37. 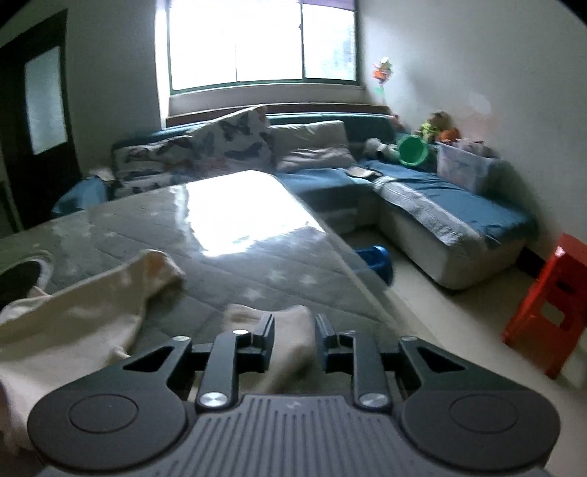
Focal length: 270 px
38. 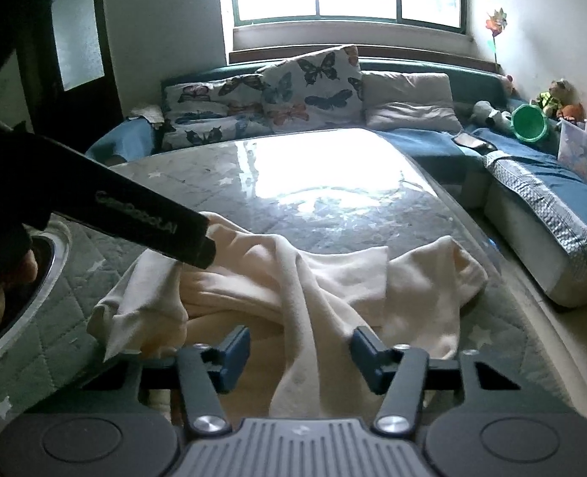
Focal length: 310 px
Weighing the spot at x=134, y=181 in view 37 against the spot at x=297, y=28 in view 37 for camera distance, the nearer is the spot at x=134, y=181 in view 37.
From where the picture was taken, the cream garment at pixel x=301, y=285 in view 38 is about seventeen centimetres away.
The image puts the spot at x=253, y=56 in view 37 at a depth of two hundred twenty centimetres.
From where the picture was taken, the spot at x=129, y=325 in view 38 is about thirteen centimetres away.
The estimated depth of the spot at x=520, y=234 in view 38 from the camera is one hundred twelve centimetres.
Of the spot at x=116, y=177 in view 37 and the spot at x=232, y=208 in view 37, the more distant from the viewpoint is the spot at x=116, y=177 in view 37.
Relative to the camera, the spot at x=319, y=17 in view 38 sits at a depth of two hundred thirteen centimetres.
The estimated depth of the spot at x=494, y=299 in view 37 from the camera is one hundred thirteen centimetres.
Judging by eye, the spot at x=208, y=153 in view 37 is one hundred sixty-nine centimetres from the camera.
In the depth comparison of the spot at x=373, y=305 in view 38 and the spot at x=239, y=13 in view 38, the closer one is the spot at x=373, y=305 in view 38.
